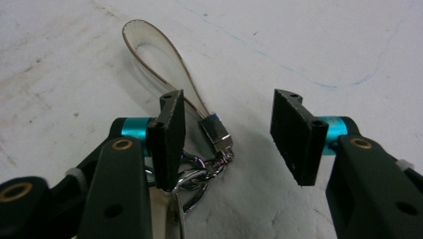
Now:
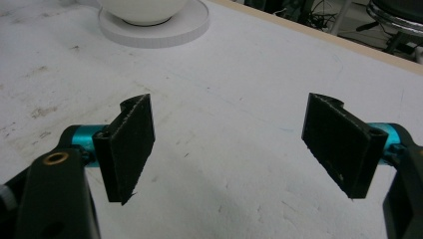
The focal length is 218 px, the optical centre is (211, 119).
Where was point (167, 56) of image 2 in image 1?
out of view
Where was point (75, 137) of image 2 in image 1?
on the gripper
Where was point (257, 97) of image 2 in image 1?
[282, 31]
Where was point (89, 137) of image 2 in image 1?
on the gripper
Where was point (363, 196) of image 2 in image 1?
on the gripper
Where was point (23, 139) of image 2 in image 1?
out of view
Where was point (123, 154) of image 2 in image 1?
on the gripper
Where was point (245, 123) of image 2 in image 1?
[260, 73]
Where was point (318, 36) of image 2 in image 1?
out of view
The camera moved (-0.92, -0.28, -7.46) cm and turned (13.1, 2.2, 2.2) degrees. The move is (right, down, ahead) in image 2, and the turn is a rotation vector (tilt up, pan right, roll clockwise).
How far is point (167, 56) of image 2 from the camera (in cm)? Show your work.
In image 1: out of view, so can't triangulate
Depth ≈ 27.6 cm
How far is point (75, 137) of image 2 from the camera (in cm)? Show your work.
In image 1: it moves with the camera, so can't triangulate
Depth ≈ 7.9 cm
